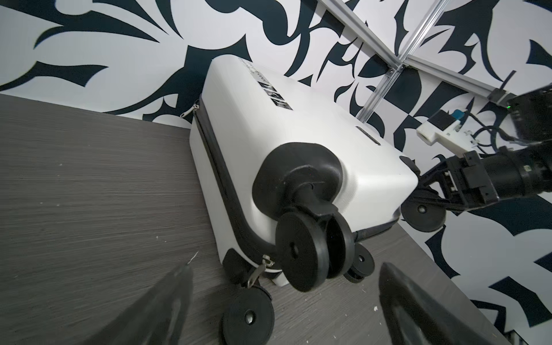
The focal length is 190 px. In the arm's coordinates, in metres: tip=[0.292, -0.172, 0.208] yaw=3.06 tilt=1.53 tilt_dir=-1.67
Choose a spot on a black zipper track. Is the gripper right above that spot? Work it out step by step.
Black zipper track: at (215, 167)
Where the gripper would land: below the picture
Gap right in the picture ≈ -0.061 m
Gap up in the picture ≈ 0.195 m
Picture right, in the arm's axes = (cos(yaw), sin(yaw)) = (cos(3.06), sin(3.06)) = (-0.997, 0.082)
Picture up, in the arm's axes = (-sin(yaw), cos(yaw)) = (-0.082, -0.997)
Move = gap right · picture right + gap up · picture up = -0.061 · (-0.997, 0.082) + 0.195 · (-0.082, -0.997) = (0.045, -0.199) m
Target = tip + move = (0.292, -0.172) + (0.045, -0.199) = (0.337, -0.371) m
Length of the move = √(0.045² + (-0.199)²) = 0.204 m
Lined up (within 0.02 m)? 0.204 ≥ 0.02, so no
